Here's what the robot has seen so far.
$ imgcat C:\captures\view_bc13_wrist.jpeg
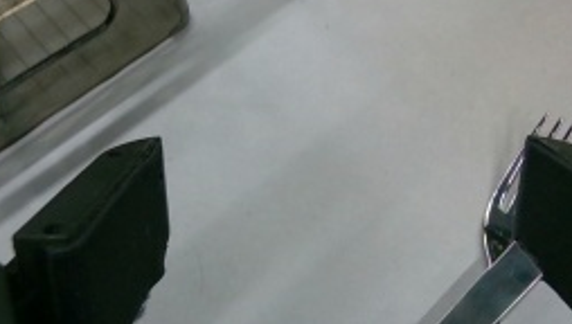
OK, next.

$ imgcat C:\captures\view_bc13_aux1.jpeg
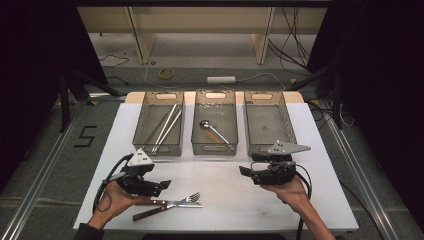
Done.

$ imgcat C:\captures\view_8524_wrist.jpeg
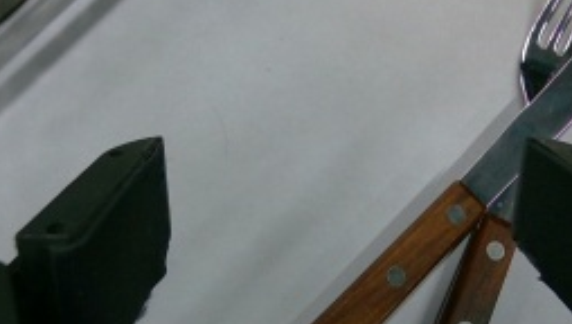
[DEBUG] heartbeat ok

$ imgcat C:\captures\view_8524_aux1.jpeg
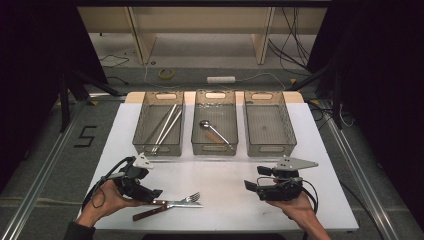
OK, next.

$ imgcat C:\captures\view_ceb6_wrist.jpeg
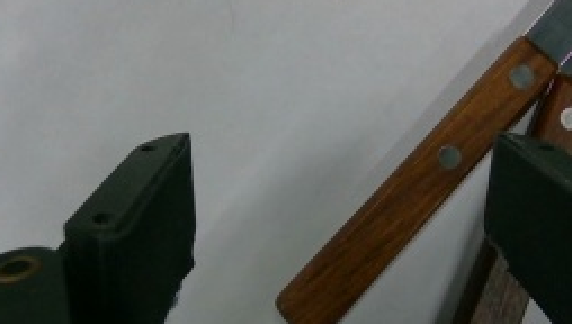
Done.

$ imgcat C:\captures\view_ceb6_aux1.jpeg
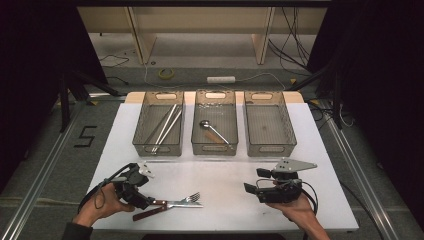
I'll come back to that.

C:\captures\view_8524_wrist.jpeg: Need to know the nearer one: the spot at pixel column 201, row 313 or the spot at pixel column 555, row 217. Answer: The spot at pixel column 555, row 217
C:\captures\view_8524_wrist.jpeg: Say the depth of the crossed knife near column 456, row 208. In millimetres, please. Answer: Roughly 160 millimetres
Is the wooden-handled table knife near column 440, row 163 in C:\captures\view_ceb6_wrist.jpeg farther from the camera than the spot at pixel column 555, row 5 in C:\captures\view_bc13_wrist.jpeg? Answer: No
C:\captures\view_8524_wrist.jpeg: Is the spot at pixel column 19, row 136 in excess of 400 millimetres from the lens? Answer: No
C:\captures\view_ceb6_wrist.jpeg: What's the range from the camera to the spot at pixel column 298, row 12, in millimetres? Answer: Roughly 137 millimetres
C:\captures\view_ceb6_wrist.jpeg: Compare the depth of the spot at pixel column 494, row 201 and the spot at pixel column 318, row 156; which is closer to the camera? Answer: The spot at pixel column 494, row 201
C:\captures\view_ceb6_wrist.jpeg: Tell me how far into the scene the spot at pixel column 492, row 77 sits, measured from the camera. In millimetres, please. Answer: Roughly 127 millimetres
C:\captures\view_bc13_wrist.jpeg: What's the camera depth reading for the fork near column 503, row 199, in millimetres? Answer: Roughly 193 millimetres
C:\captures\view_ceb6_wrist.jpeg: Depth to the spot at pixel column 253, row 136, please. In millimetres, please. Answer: Roughly 140 millimetres
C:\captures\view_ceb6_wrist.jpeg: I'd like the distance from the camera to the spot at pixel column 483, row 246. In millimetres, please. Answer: Roughly 134 millimetres
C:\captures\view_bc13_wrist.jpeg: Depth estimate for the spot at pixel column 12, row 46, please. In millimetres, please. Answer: Roughly 214 millimetres
